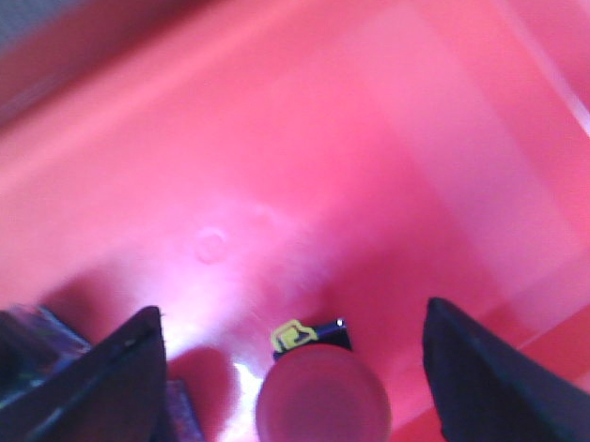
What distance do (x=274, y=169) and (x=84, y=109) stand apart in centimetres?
9.7

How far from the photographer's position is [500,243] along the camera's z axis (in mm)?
205

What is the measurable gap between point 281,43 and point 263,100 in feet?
0.096

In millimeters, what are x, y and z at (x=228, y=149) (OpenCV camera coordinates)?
(-31, -34, 217)

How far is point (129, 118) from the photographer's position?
22.1cm

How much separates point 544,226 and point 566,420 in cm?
15.7

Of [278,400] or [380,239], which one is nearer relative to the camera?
[278,400]

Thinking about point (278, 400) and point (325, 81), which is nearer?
point (278, 400)

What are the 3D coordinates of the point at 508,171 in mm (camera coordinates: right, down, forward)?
(95, -22, 208)

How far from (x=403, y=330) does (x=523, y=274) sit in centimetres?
5.7

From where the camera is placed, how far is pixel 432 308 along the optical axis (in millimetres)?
112

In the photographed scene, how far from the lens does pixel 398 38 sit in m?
0.217

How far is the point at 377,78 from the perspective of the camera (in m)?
0.216

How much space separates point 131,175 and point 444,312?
0.538 ft

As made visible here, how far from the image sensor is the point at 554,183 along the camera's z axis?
206mm

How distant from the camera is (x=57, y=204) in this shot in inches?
8.62

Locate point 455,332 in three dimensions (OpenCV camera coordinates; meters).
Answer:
(0.033, 0.023, 0.097)

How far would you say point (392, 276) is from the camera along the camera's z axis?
0.206 metres

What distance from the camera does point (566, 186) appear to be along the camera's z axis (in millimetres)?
205

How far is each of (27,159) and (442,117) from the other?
19.6 centimetres
